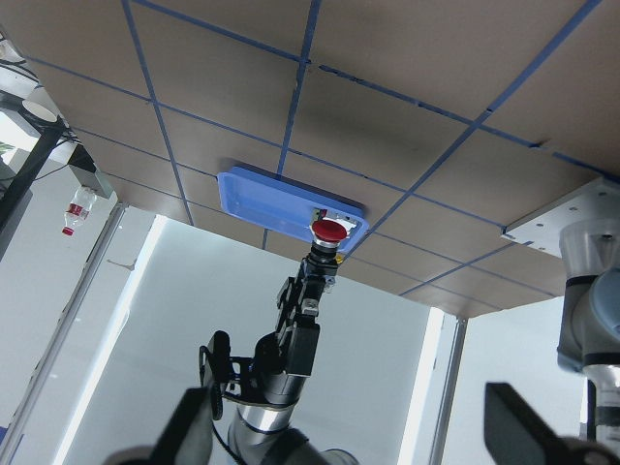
[INFO] farther item, the spot at pixel (33, 110) vs the spot at pixel (333, 416): the spot at pixel (333, 416)
[INFO] depth at the spot at pixel (330, 108): 65 centimeters
[INFO] the spot at pixel (139, 309) distance to camera: 251 centimeters
[INFO] which nearer the spot at pixel (391, 122) or the spot at pixel (304, 215): the spot at pixel (391, 122)
